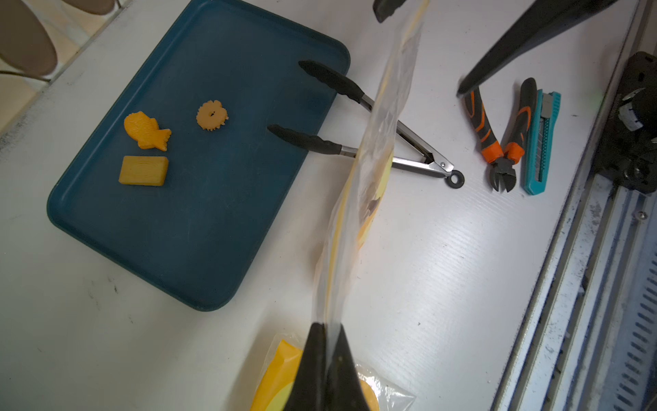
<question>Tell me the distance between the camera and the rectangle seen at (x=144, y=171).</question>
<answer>~29.1 cm</answer>
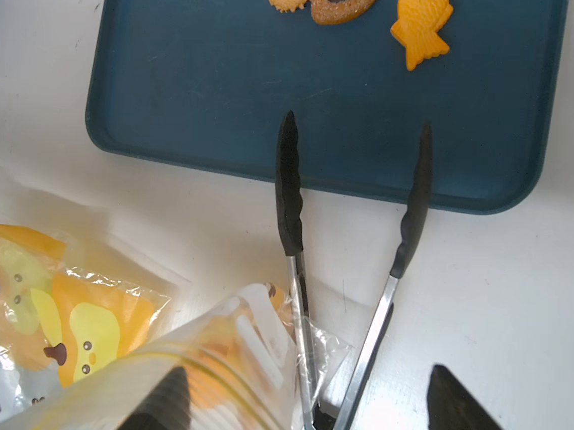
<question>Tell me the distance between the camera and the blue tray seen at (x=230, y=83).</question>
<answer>~28.3 cm</answer>
